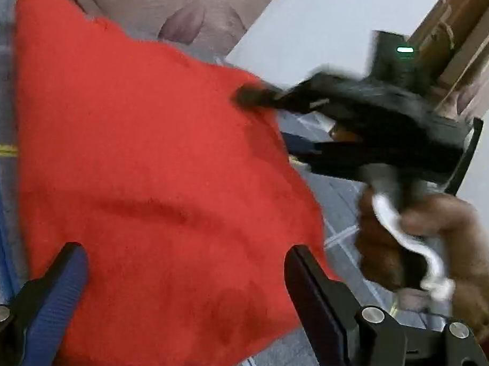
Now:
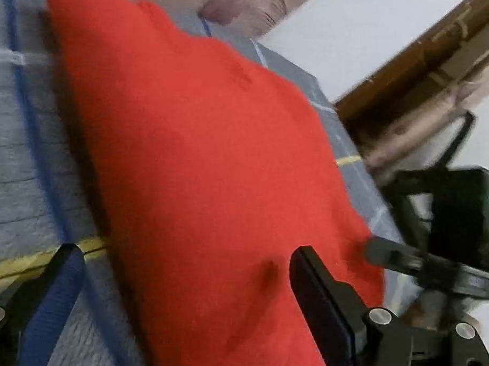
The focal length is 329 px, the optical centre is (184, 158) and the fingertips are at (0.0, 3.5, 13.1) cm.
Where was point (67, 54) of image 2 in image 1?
[22, 47]
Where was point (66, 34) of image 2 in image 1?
[24, 33]
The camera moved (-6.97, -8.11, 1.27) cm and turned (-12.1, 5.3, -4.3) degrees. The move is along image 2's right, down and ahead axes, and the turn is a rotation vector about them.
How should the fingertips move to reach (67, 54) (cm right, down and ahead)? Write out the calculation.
Same point in image 1: (22, 47)
Lens distortion: too large to triangulate
Depth by eye: about 14.9 cm
Right of the camera: about -5.8 cm
Down from the camera: about -5.1 cm
Offset = (right, down, depth) - fingertips = (-5.8, -5.1, 14.9) - (0.0, 3.5, 13.1) = (-5.8, -8.6, 1.8) cm
Is that point where the fingertips would close? no
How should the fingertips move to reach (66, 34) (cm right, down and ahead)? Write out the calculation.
Same point in image 1: (24, 33)
Lens distortion: too large to triangulate
Depth by eye: about 14.9 cm
Right of the camera: about -5.9 cm
Down from the camera: about -6.2 cm
Offset = (right, down, depth) - fingertips = (-5.9, -6.2, 14.9) - (0.0, 3.5, 13.1) = (-5.9, -9.7, 1.8) cm
Is that point where the fingertips would close? no
